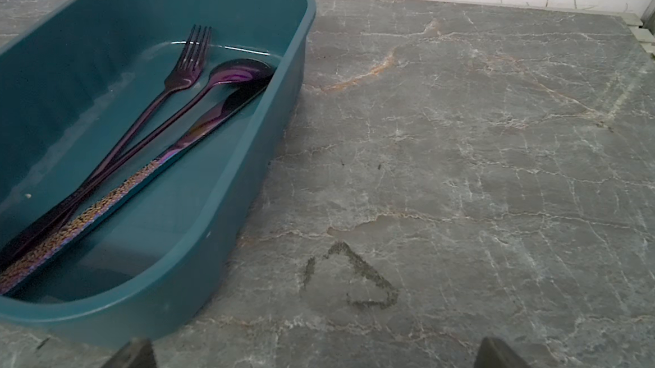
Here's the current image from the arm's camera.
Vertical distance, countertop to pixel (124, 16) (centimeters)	4.1
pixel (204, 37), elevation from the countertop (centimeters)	1.8
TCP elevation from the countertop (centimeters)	8.2
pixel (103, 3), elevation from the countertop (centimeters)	5.6
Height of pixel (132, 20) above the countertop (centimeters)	3.5
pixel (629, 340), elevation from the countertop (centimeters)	0.0
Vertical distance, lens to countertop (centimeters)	18.5
